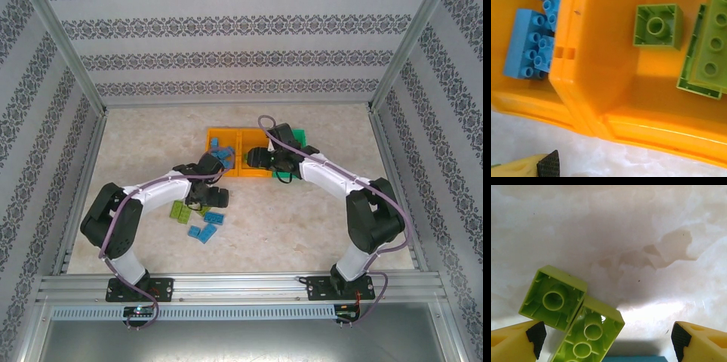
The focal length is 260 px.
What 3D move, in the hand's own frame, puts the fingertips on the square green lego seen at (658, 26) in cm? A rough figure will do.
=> right: 1, up: 2, forward: 12
